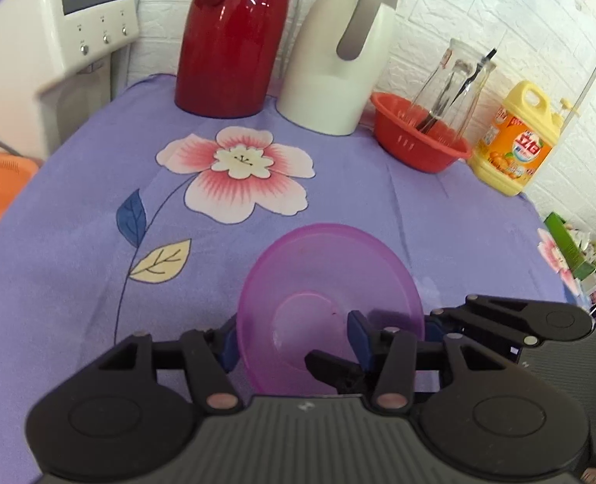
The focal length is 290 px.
[request] From this vantage point, how far off is the surface at (219, 118), in centimeters?
[reply] Close to 34.3 centimetres.
[request] From this vantage point, how far off is the surface at (329, 331), in centimeters?
[reply] Close to 15.3 centimetres.
[request] From this vantage point, how far off is the surface at (106, 442), in centimeters?
[reply] Close to 3.8 centimetres.
[request] From this vantage point, how far off is the surface at (433, 390), in centimeters?
[reply] Close to 17.0 centimetres.
[request] From this vantage point, how far off is the surface at (463, 217), in centimeters?
[reply] Close to 34.9 centimetres.
[request] From this vantage point, how far off is the surface at (205, 377), in centimeters?
[reply] Close to 6.8 centimetres.
[request] How far is the surface at (296, 57) from me, looking through this camera, in centimeters?
[reply] About 32.4 centimetres.
[request] If I drew a straight line from the surface at (329, 331) to the surface at (296, 57), how long would it be, in centimeters?
[reply] Somewhere around 33.8 centimetres.
